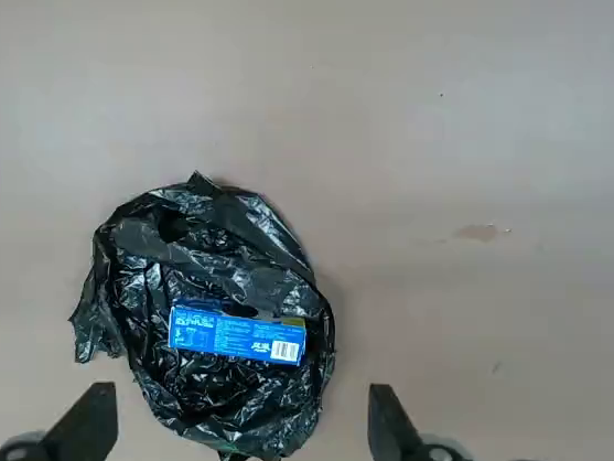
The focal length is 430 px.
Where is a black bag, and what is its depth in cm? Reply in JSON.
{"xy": [197, 239], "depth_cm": 50.7}
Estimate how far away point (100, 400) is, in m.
0.127
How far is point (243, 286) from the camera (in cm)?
49.1
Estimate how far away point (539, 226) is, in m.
0.588
